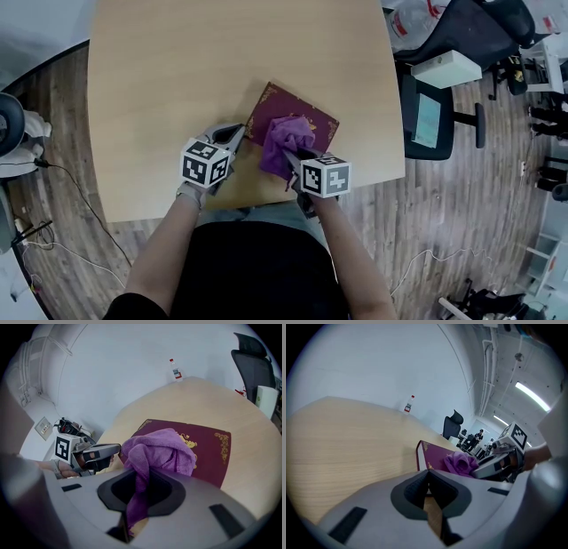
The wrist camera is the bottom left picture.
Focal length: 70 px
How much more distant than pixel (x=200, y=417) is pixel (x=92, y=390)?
62.4 centimetres.
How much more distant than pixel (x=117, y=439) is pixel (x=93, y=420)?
90.8 centimetres.
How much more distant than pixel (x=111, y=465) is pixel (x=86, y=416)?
97.7 centimetres.
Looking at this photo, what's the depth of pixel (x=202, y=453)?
8.3 centimetres.
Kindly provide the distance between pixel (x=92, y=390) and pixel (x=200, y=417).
135.6 centimetres.
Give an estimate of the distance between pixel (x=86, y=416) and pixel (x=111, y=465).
161.2 centimetres.
